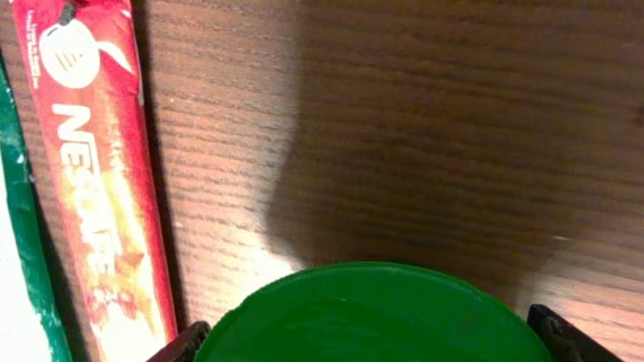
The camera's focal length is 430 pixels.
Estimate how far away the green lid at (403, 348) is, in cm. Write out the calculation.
Real span ≈ 6.2 cm
Edges: (201, 348), (544, 348)
Span in the image = 544 - 201 = 343 px
Depth = focal length × real span / span in the image = 430 × 6.2 / 343 = 7.8 cm
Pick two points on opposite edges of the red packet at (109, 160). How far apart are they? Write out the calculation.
Real span ≈ 2.5 cm
Edges: (53, 174), (147, 152)
Span in the image = √((147 - 53)² + (174 - 152)²) = 97 px
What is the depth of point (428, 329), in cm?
8.0
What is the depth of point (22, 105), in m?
0.114
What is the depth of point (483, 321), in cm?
8.1
